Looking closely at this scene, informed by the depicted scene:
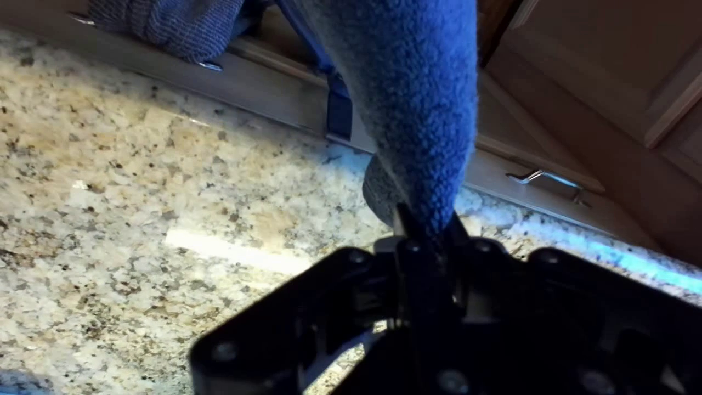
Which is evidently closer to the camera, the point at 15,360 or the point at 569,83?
the point at 15,360

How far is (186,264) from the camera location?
1.125 ft

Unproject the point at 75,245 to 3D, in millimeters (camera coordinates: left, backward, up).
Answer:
(222, -322, -38)

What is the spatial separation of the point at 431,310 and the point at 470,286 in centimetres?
3.7

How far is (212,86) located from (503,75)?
0.838 metres

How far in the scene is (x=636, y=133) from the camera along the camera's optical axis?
1.931 feet

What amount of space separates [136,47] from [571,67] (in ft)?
2.441

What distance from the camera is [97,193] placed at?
0.971 ft

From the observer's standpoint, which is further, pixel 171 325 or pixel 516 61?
pixel 516 61

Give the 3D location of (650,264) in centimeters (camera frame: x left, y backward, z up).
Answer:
(-28.9, -39.3, -6.4)

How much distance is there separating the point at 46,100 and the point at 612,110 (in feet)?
2.383

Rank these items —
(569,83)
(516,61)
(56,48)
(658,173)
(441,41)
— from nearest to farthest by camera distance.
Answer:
(441,41) < (56,48) < (658,173) < (569,83) < (516,61)

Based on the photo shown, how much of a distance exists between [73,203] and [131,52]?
0.126m

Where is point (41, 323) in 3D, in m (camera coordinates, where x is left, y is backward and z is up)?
(0.289, -0.373, -0.115)

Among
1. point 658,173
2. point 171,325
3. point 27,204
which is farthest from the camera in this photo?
point 658,173

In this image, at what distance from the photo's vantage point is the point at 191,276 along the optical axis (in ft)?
1.155

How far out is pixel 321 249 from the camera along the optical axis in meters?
0.344

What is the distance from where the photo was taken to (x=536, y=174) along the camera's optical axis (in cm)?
46.4

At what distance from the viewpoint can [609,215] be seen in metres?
0.504

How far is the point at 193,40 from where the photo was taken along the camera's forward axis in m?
0.341

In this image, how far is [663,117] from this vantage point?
0.552 m

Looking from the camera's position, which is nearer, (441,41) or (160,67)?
(441,41)

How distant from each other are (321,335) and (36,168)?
28.0 cm
